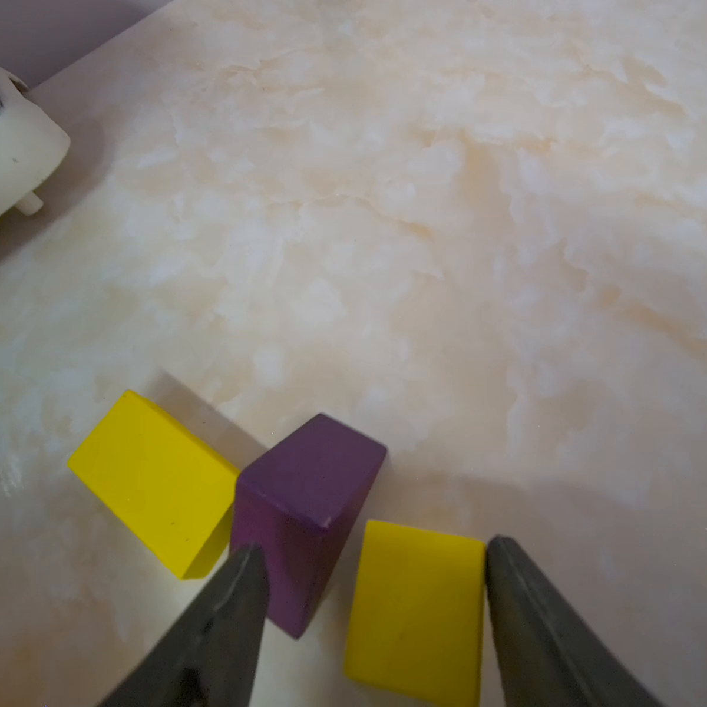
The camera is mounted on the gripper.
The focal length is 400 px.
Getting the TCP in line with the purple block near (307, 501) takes 2 centimetres left and 1 centimetre up.
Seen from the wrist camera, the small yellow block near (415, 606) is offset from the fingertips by 1 centimetre right.
